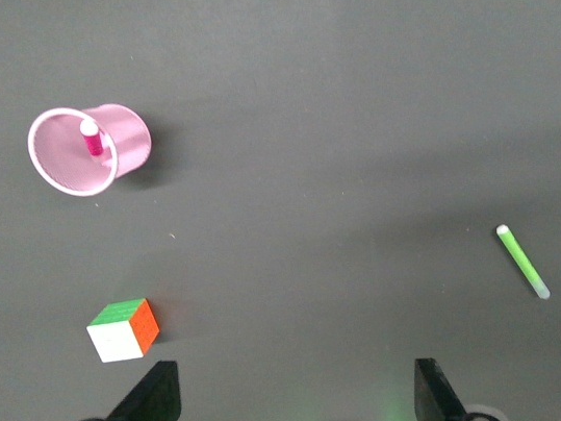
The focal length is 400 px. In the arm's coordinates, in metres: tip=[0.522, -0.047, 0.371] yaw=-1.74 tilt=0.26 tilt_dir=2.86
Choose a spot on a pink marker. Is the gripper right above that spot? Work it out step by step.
Pink marker: pixel (90, 133)
Where the gripper would land: (323, 181)
Error right in the image ~ -0.226 m
Error up in the image ~ 0.076 m
Image right, in the arm's axes = (cos(yaw), sin(yaw)) = (cos(-1.74), sin(-1.74)) = (-0.168, -0.986)
Image up, in the arm's axes = (-sin(yaw), cos(yaw)) = (0.986, -0.168)
Move = error right * image right + error up * image up = -0.226 * (-0.168, -0.986) + 0.076 * (0.986, -0.168) = (0.113, 0.210) m
Target = tip + move = (0.522, -0.047) + (0.113, 0.210) = (0.635, 0.163) m
Length of the move = sqrt(0.113**2 + 0.210**2) = 0.238 m
Lined up (within 0.02 m)? 0.238 >= 0.02, so no
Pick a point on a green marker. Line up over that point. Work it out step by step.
Green marker: pixel (504, 232)
Where the gripper would land: (323, 181)
Error right in the image ~ 0.236 m
Error up in the image ~ -0.070 m
Image right, in the arm's axes = (cos(yaw), sin(yaw)) = (cos(-1.74), sin(-1.74)) = (-0.168, -0.986)
Image up, in the arm's axes = (-sin(yaw), cos(yaw)) = (0.986, -0.168)
Move = error right * image right + error up * image up = 0.236 * (-0.168, -0.986) + (-0.070) * (0.986, -0.168) = (-0.109, -0.221) m
Target = tip + move = (0.522, -0.047) + (-0.109, -0.221) = (0.413, -0.268) m
Length of the move = sqrt((-0.109)**2 + (-0.221)**2) = 0.246 m
Lined up before moving (within 0.02 m)? 0.246 >= 0.02, so no
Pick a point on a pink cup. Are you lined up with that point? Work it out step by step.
Pink cup: pixel (62, 159)
Where the gripper would land: (323, 181)
Error right in the image ~ -0.288 m
Error up in the image ~ 0.045 m
Image right, in the arm's axes = (cos(yaw), sin(yaw)) = (cos(-1.74), sin(-1.74)) = (-0.168, -0.986)
Image up, in the arm's axes = (-sin(yaw), cos(yaw)) = (0.986, -0.168)
Move = error right * image right + error up * image up = -0.288 * (-0.168, -0.986) + 0.045 * (0.986, -0.168) = (0.093, 0.276) m
Target = tip + move = (0.522, -0.047) + (0.093, 0.276) = (0.615, 0.229) m
Length of the move = sqrt(0.093**2 + 0.276**2) = 0.291 m
Lined up (within 0.02 m)? 0.291 >= 0.02, so no
